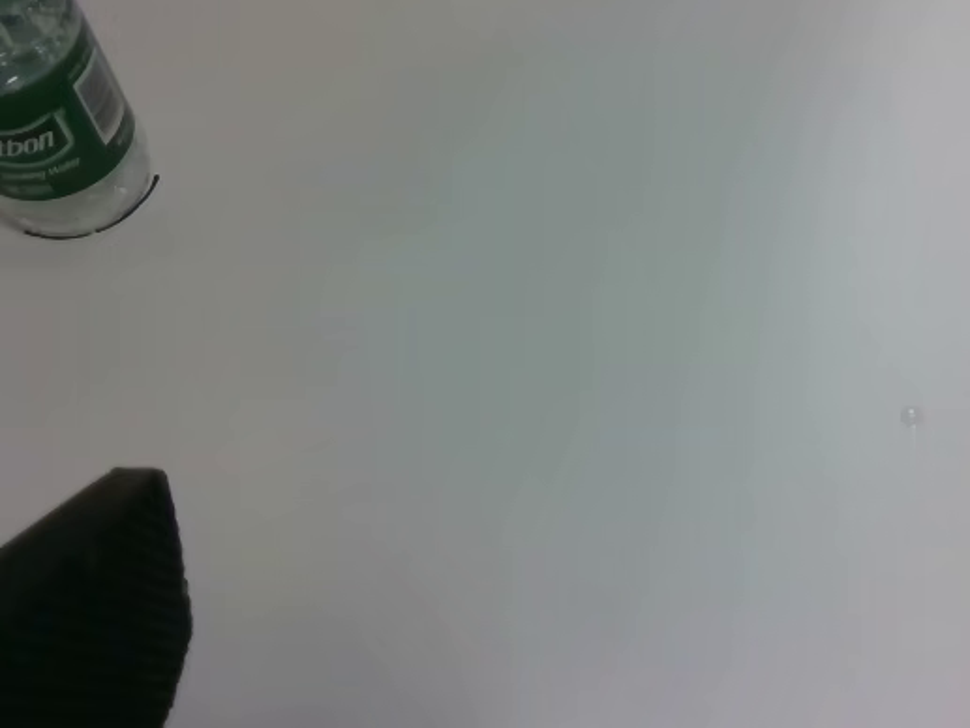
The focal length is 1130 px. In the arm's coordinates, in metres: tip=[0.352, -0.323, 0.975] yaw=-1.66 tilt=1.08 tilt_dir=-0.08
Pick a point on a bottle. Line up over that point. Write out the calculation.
Bottle: at (55, 130)
Where the gripper would land: below the picture
Error right in the picture ≈ -0.190 m
Error up in the picture ≈ 0.237 m
Picture right, in the arm's axes = (cos(yaw), sin(yaw)) = (cos(-1.66), sin(-1.66)) = (-0.089, -0.996)
Picture up, in the arm's axes = (-sin(yaw), cos(yaw)) = (0.996, -0.089)
Move = error right × picture right + error up × picture up = -0.190 × (-0.089, -0.996) + 0.237 × (0.996, -0.089) = (0.253, 0.168) m
New position = tip + move = (0.352, -0.323) + (0.253, 0.168) = (0.605, -0.155) m
Distance to move = √(0.253² + 0.168²) = 0.304 m
Already lined up (within 0.02 m)? 0.304 ≥ 0.02, so no
